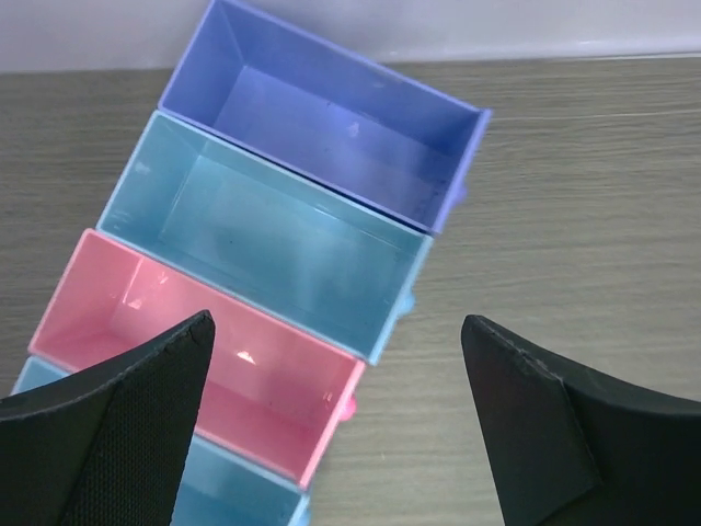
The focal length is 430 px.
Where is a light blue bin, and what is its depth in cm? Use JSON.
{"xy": [213, 210], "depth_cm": 30.4}
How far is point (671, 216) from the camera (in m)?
0.31
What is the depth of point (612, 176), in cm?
30.8
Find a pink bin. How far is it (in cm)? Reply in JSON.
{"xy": [280, 386], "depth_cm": 30.2}
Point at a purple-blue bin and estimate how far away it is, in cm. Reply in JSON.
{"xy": [383, 139], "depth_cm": 30.6}
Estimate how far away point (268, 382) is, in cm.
30.2
